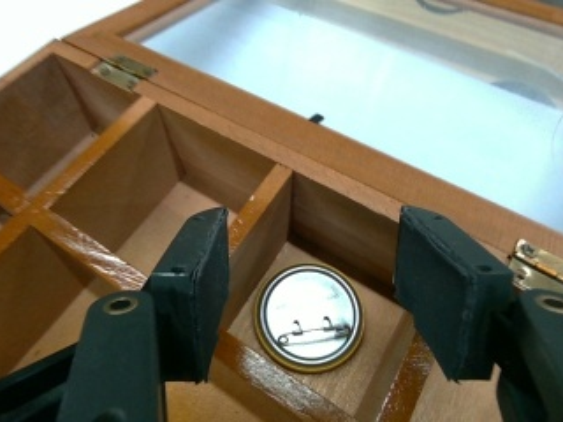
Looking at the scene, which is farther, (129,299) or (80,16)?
(80,16)

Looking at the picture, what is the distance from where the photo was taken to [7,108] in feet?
0.534

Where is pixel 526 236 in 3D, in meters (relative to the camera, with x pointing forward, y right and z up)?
(0.120, 0.077, -0.008)

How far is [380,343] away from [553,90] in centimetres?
17.3

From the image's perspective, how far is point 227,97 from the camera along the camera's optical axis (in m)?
0.155

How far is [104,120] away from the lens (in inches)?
7.54

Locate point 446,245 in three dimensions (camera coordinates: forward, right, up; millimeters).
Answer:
(78, 33, -7)

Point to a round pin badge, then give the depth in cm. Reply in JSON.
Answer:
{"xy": [308, 317], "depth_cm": 14.7}

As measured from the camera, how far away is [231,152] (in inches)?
5.77

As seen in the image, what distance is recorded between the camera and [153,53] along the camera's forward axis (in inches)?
6.75

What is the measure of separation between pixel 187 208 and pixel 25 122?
0.271ft

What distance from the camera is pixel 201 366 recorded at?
0.232ft

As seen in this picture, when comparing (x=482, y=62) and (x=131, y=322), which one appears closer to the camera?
(x=131, y=322)

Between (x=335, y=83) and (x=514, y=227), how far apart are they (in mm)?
133

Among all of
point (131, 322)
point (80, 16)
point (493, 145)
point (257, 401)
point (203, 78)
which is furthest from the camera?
point (80, 16)

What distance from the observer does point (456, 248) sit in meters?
0.075

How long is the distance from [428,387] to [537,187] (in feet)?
0.356

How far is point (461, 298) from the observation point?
7.0 centimetres
